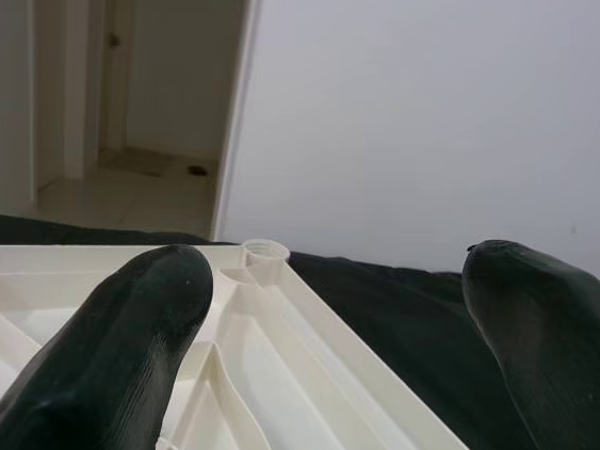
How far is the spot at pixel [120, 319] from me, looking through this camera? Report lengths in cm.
The depth is 6.5 centimeters.
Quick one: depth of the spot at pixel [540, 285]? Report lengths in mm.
Close to 73 millimeters.
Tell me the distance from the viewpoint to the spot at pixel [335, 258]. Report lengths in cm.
Approximately 58.0 centimeters.
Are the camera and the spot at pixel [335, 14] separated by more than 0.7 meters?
No
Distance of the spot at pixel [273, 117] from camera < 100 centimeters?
Yes
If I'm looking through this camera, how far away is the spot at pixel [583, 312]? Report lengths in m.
Roughly 0.064 meters.
